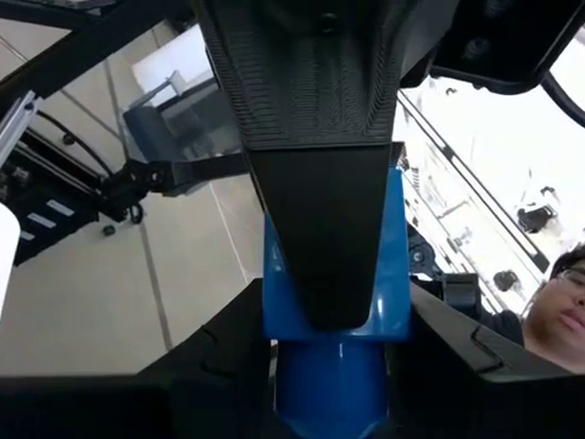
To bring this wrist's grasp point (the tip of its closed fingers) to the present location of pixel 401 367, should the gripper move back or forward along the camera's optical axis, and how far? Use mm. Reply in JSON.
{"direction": "back", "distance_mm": 23}

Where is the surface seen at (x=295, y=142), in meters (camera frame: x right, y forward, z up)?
(0.001, 0.068, 0.013)

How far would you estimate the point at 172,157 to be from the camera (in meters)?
2.280

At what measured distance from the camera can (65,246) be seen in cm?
182.0

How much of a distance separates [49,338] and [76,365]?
0.489 feet

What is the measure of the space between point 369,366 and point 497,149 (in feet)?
13.744

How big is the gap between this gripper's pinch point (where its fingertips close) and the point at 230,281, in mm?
3473

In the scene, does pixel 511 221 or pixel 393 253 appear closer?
pixel 393 253

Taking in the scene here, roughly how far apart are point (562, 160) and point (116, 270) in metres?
3.398

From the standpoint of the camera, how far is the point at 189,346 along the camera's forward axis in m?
0.067

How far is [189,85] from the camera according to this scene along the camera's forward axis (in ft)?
7.759

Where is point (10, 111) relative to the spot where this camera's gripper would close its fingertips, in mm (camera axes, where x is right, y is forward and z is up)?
(-361, 378, 154)

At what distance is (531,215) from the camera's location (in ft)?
11.776

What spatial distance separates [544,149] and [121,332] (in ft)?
11.321

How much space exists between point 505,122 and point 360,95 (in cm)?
407.2

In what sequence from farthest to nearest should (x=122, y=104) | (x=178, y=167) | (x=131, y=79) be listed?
(x=131, y=79) > (x=122, y=104) > (x=178, y=167)

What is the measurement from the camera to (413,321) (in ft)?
0.265

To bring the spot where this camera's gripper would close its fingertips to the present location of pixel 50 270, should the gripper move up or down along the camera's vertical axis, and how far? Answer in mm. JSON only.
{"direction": "down", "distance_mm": 195}

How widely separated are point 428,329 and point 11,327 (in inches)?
65.59

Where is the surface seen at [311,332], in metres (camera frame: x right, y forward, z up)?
(0.004, 0.079, -0.023)

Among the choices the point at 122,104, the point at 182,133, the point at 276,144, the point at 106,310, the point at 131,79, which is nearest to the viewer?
the point at 276,144

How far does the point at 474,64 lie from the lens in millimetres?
148

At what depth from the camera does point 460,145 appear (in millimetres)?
4060

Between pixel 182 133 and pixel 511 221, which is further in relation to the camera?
pixel 511 221

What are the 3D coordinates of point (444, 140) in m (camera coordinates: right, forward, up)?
(1.589, 4.131, 0.822)

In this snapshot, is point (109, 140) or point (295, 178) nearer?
point (295, 178)

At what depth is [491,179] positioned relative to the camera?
3.890 metres
